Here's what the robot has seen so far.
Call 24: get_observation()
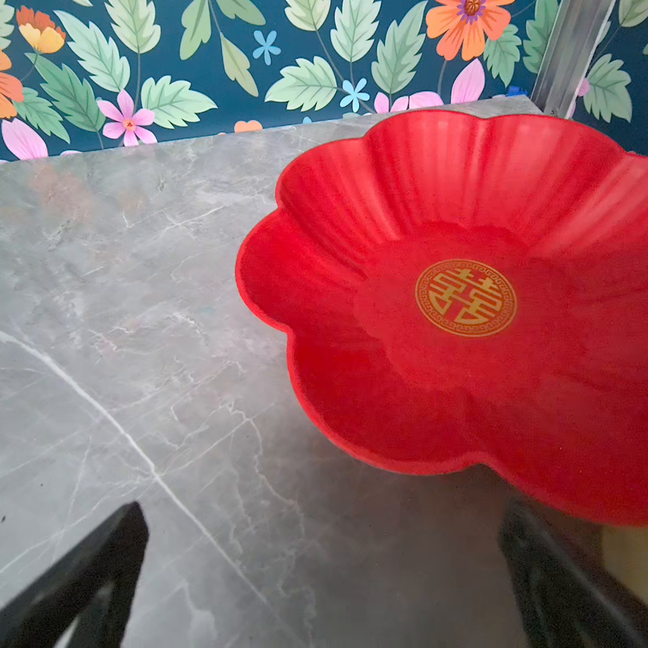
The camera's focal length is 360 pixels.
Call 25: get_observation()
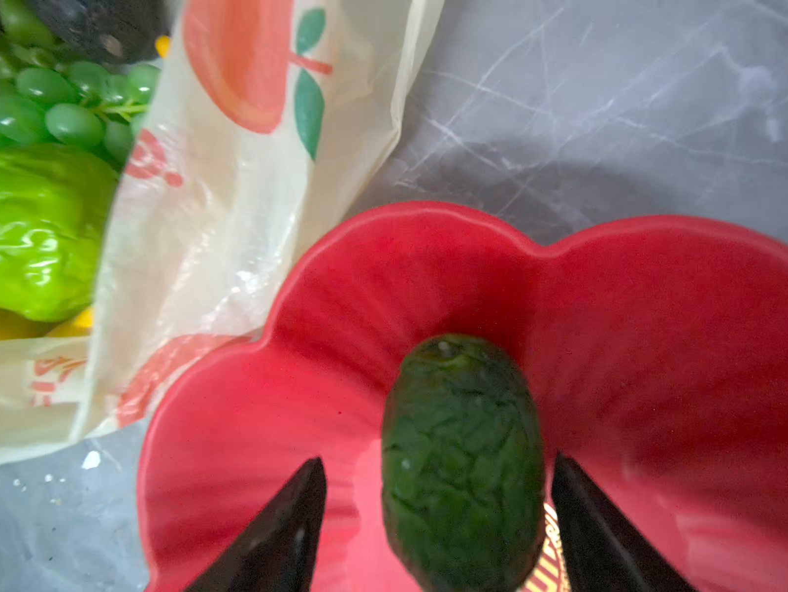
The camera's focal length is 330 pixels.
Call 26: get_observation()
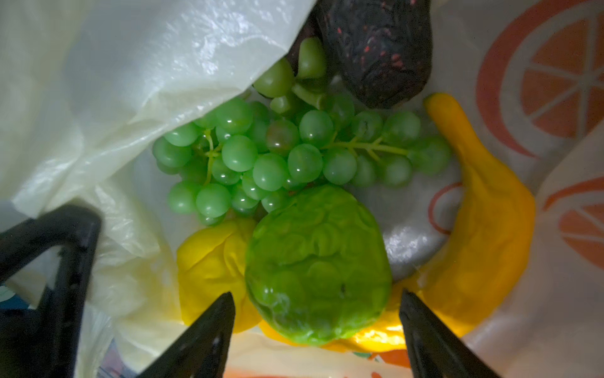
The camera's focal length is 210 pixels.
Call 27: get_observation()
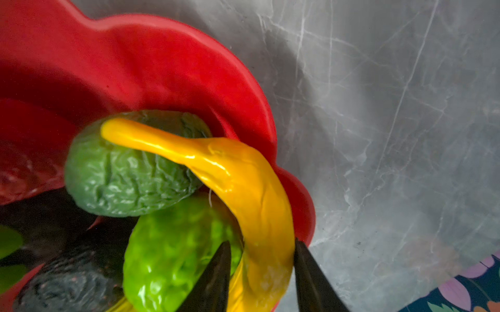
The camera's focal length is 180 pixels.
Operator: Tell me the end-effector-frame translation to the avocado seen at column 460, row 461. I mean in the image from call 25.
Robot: right: 7 millimeters, up: 15 millimeters, back: 7 millimeters
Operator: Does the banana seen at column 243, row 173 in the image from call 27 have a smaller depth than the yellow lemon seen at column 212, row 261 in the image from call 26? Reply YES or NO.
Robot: YES
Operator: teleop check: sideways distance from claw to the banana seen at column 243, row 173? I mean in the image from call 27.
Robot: left: 5 millimeters
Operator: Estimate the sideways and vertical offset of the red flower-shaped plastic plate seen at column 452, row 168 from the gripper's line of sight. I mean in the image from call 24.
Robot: right: 97 millimeters, up: 57 millimeters
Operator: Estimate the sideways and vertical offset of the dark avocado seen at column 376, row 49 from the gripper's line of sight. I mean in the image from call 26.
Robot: right: 25 millimeters, up: 94 millimeters
